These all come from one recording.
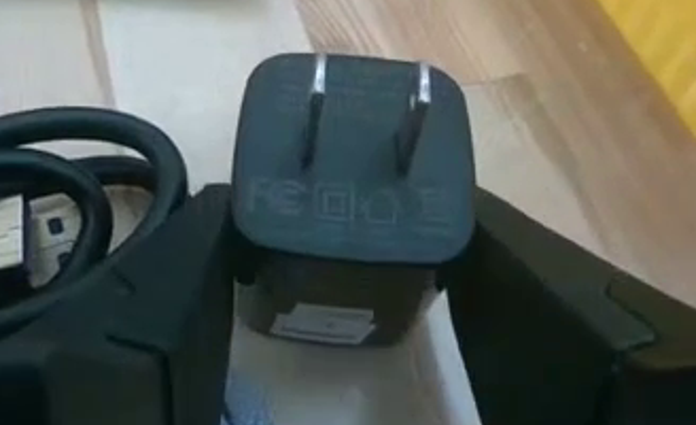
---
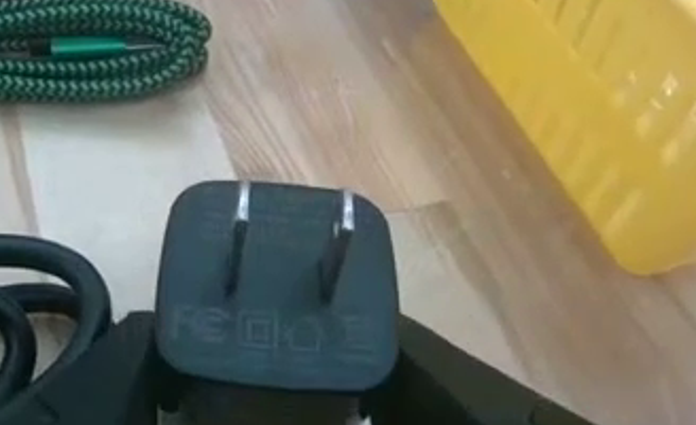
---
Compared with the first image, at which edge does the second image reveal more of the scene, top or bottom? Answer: Top
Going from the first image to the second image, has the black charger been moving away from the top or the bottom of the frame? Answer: The top
